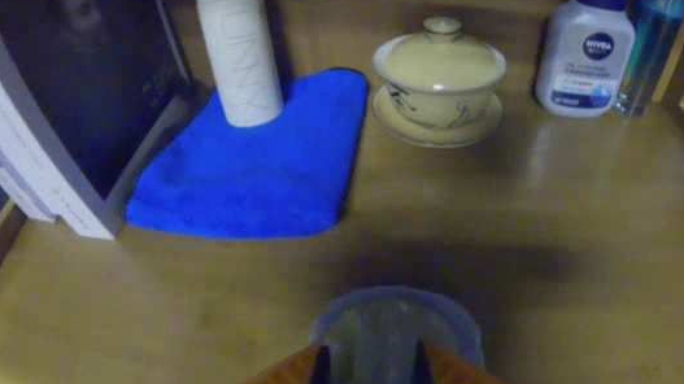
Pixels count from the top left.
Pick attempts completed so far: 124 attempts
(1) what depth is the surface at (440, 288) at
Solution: About 0.195 m
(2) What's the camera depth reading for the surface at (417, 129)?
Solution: About 0.258 m
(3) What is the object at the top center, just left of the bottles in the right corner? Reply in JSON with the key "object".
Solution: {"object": "lidded cup on a saucer"}
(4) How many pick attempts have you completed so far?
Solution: 124 attempts
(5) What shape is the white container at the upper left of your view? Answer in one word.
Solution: Cylindrical
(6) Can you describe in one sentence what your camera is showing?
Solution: A wooden surface holds a blue cloth with a white cylindrical container on it, a lidded yellowish cup on a saucer, some bottles and books, with a pale round object near my gripper at the bottom.
